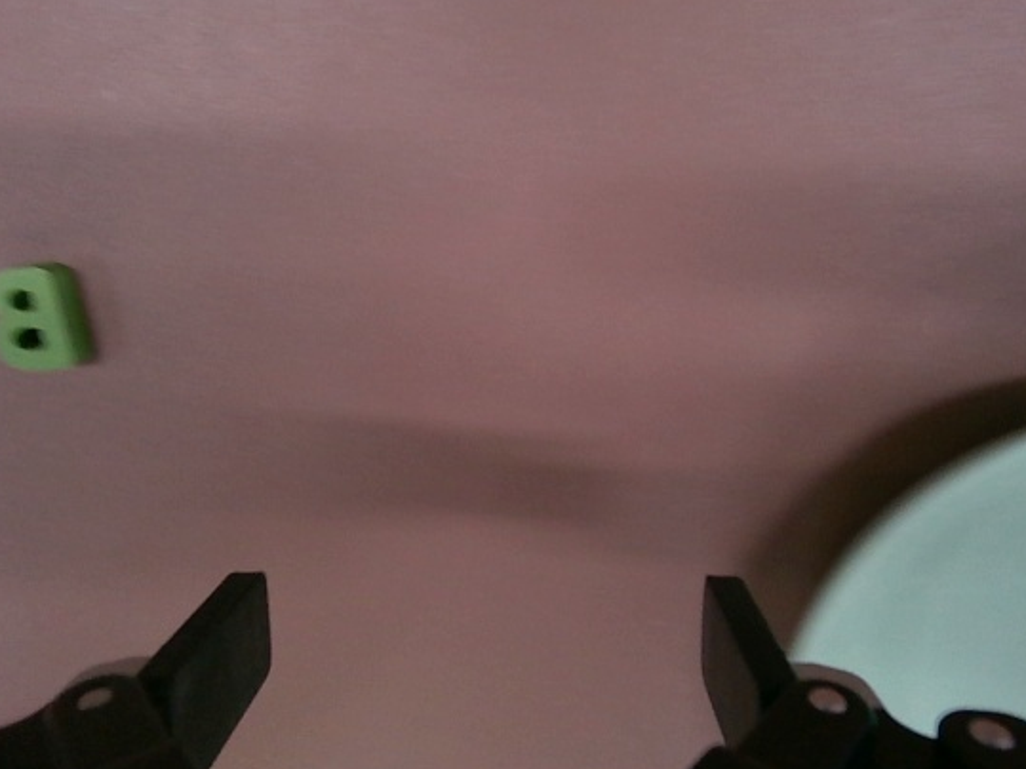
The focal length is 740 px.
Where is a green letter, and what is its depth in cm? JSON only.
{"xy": [40, 330], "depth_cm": 21.8}
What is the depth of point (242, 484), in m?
0.24
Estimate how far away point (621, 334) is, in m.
0.21
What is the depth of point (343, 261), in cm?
21.3
